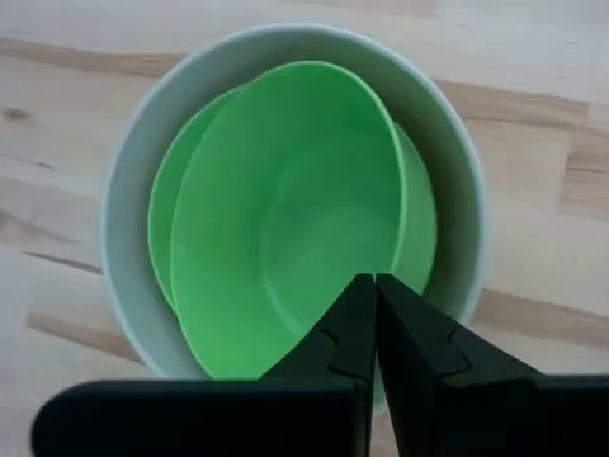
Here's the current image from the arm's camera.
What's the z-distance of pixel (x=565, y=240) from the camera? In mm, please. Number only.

189

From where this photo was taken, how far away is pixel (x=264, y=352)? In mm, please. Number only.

173

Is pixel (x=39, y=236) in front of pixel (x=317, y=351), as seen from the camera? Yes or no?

No.

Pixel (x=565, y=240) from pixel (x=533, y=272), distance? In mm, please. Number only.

22

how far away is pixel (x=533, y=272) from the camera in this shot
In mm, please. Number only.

192

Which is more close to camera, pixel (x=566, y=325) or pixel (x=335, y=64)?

pixel (x=335, y=64)

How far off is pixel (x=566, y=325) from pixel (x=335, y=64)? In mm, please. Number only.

161

